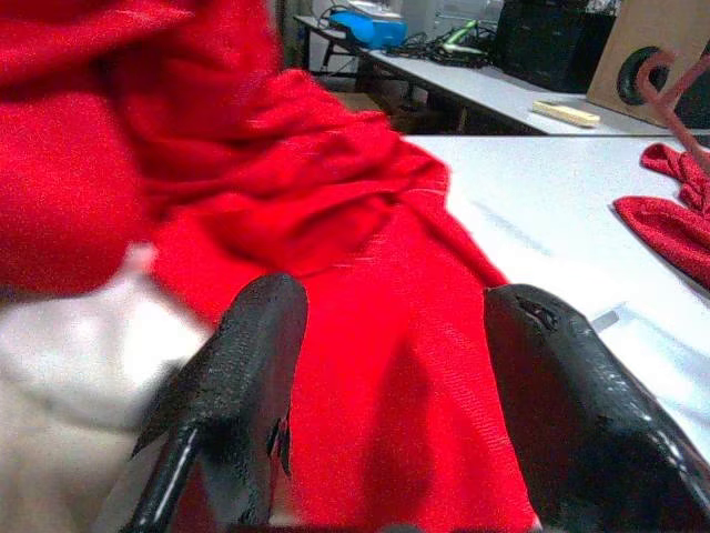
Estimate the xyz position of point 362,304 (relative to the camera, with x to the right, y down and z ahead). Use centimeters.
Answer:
(0.1, 1.4, 17.0)

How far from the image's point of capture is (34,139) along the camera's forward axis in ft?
0.428

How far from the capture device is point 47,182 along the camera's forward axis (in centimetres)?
12.8

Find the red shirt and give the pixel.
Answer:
(366, 312)

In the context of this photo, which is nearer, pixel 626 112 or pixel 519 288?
pixel 519 288

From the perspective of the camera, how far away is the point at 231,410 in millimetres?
59

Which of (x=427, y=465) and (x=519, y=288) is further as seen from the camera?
(x=427, y=465)

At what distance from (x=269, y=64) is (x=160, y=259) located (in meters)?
0.110

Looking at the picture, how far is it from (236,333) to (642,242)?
1.405ft

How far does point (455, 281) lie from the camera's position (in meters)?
0.206

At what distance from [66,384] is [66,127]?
0.079 metres

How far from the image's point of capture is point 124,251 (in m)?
0.154

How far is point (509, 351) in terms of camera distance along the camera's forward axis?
88 mm

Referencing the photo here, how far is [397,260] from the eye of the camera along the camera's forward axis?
0.652 ft

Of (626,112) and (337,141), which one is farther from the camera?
(626,112)

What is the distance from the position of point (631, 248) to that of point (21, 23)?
1.388 feet

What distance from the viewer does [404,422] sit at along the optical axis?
13.3 centimetres

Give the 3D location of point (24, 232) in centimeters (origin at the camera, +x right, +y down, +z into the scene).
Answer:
(-9.2, -0.9, 12.5)
